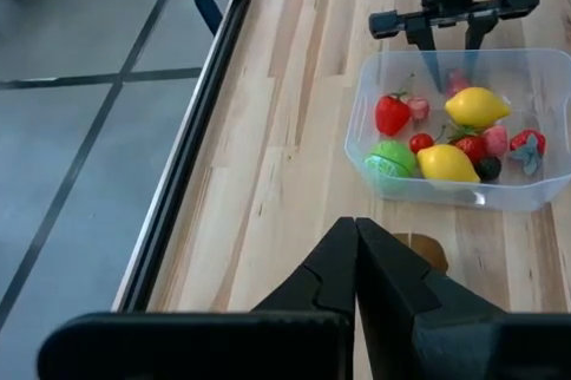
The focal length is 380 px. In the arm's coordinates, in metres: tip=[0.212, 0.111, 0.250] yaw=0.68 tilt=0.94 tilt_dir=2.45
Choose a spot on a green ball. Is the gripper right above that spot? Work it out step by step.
Green ball: at (391, 158)
Going straight down, the gripper lands at: (419, 352)
Error right in the picture ≈ -0.004 m
Error up in the picture ≈ 0.176 m
Picture right, in the arm's axes = (cos(yaw), sin(yaw)) = (cos(0.68), sin(0.68)) = (0.778, 0.629)
Picture up, in the arm's axes = (-sin(yaw), cos(yaw)) = (-0.629, 0.778)
Move = error right × picture right + error up × picture up = -0.004 × (0.778, 0.629) + 0.176 × (-0.629, 0.778) = (-0.114, 0.134) m
New position = tip + move = (0.212, 0.111) + (-0.114, 0.134) = (0.098, 0.245) m
Distance to move = √((-0.114)² + 0.134²) = 0.176 m
Lined up (within 0.02 m)? 0.176 ≥ 0.02, so no
